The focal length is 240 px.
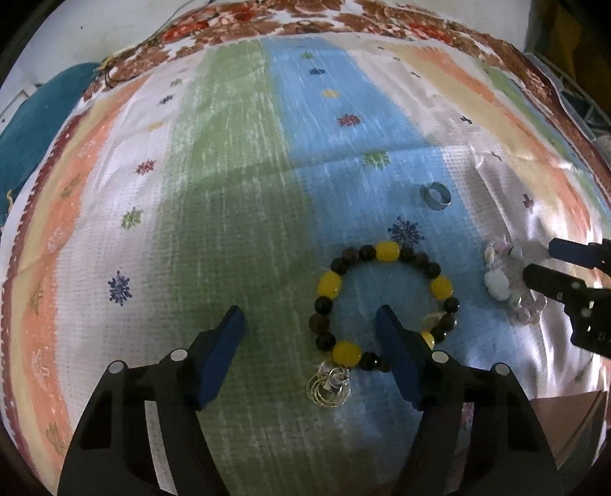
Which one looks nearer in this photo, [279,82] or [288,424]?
[288,424]

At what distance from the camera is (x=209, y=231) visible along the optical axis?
13.5cm

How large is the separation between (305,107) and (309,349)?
0.652 feet

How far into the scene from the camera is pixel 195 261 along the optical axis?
4.98 inches

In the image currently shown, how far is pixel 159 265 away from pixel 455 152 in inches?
9.51

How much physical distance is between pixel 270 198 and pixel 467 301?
0.453 feet

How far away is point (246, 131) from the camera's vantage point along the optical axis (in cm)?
17.4

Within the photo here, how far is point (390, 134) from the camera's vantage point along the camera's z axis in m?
0.170

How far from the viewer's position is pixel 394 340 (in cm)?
8.9

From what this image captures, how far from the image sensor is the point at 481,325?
108 mm

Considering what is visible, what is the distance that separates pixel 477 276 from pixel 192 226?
185mm

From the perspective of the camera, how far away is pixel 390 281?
0.407 feet

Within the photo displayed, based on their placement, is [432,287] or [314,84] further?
[314,84]

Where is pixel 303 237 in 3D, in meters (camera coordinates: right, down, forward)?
(-0.004, -0.008, 0.134)

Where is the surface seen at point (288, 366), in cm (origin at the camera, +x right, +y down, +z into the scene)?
(-1.0, 5.6, 10.4)

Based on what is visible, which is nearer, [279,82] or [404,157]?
[404,157]

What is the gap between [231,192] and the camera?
14.8 centimetres

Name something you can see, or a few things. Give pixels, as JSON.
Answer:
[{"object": "yellow bracelet", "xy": [386, 305]}]
